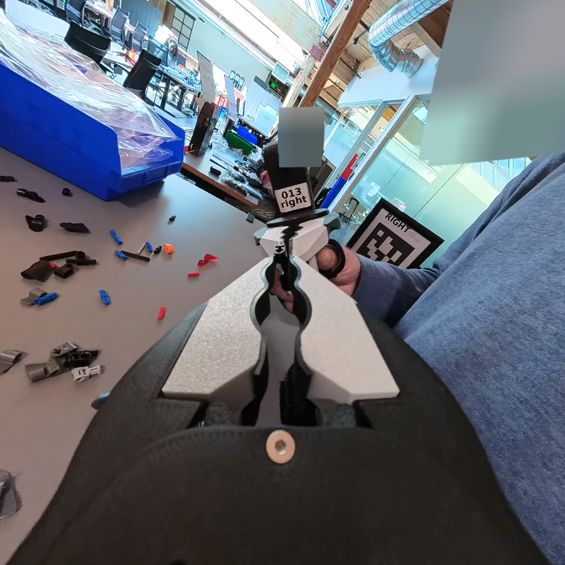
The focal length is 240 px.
Prompt: What is the distance between the camera and pixel <35, 196>? Reply in plain English.
Response: Looks like 27.2 cm.

Prompt: How much further from the lens than the thin black lego rod seen at <279, 249> is the blue bin seen at <76, 134>? Reply in plain English.
Response: The blue bin seen at <76, 134> is farther by 13.3 cm.

Prompt: Pixel <187, 130> is how far from the camera? Reply in plain English.
Response: The depth is 186.9 cm.

Prompt: Is it the grey table seen at <183, 305> or pixel <214, 115> that's farther from the camera? Reply in plain English.
Response: That would be pixel <214, 115>.

Prompt: I want to know how far pixel <402, 345> is from the camera. Reply in plain English.
Response: It's about 7.7 cm away.

